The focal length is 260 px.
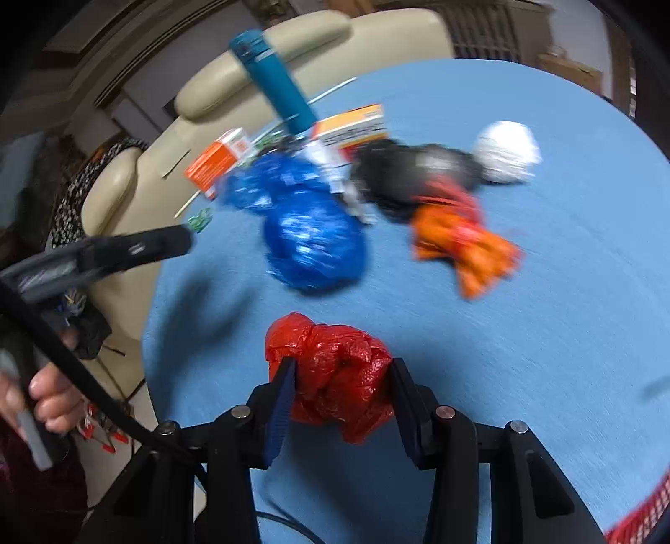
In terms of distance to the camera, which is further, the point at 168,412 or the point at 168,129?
the point at 168,129

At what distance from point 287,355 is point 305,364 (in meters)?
0.011

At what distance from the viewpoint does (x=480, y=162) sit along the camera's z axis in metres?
0.164

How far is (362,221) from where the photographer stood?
211 mm

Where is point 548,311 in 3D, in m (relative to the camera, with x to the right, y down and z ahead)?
(0.128, 0.010, 0.119)

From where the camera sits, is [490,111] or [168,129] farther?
[168,129]

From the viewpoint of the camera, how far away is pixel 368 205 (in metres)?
0.222

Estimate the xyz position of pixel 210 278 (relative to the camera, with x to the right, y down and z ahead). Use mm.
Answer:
(-155, -20, 283)

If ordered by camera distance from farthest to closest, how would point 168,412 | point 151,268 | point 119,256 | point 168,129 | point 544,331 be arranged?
point 151,268 → point 168,129 → point 168,412 → point 544,331 → point 119,256

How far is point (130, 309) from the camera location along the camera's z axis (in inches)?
27.70

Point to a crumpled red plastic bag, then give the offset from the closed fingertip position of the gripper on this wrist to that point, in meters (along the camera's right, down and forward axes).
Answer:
(335, 377), offset (-0.003, 0.001, -0.017)

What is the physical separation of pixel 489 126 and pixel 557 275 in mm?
206

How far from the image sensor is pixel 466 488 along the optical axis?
0.137 ft

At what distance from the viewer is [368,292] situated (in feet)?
0.596

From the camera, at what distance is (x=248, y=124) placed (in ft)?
1.770

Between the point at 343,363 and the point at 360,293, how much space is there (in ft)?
0.253

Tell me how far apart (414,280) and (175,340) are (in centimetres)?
27.0

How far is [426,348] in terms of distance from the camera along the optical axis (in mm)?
145

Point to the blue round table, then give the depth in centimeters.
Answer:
[545, 335], 11.4 centimeters
